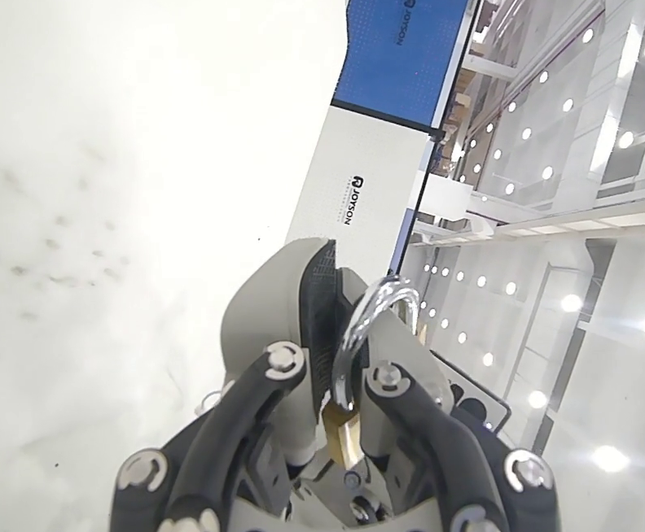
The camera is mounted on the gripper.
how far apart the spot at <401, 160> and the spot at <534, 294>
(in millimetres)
3106mm.

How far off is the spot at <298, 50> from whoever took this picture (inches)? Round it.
15in.

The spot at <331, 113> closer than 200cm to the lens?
No.

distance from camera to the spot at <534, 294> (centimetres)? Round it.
501cm.

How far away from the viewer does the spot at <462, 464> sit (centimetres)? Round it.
7cm.

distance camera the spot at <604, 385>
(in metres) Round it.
3.88m.

